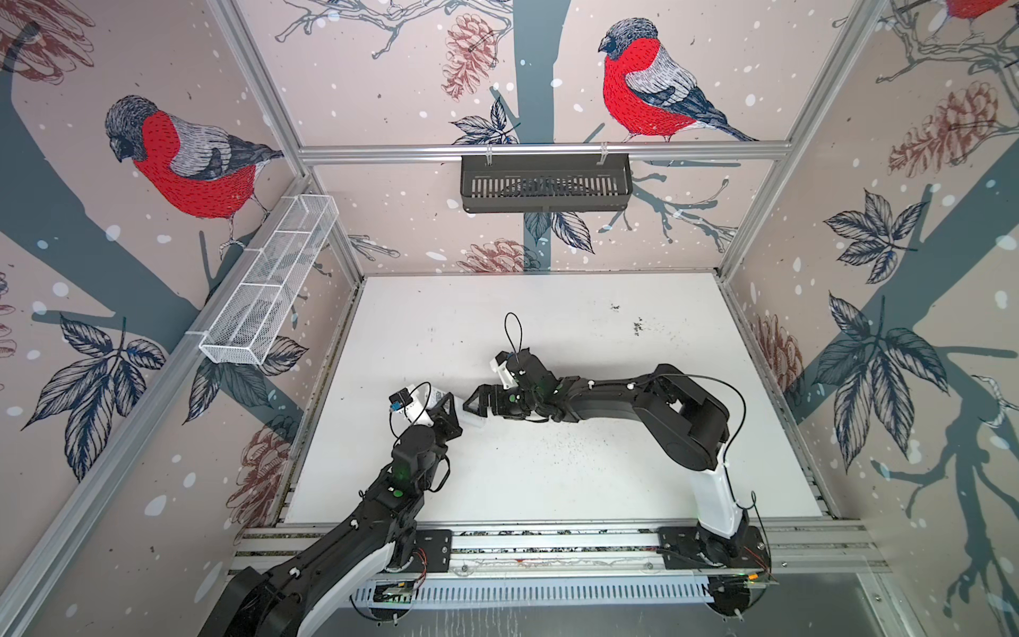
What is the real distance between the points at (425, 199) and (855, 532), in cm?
125.3
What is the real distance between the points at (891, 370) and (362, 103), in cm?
121.8
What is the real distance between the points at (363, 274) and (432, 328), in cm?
37.0
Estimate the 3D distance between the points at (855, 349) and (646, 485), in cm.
49.8
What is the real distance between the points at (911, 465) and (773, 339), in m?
0.428
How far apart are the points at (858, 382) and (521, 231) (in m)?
0.876
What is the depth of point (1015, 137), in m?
0.513
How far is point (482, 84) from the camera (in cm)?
88.4
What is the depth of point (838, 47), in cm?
78.9
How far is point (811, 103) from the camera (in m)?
0.865
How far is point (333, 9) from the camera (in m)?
0.768
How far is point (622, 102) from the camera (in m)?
0.912
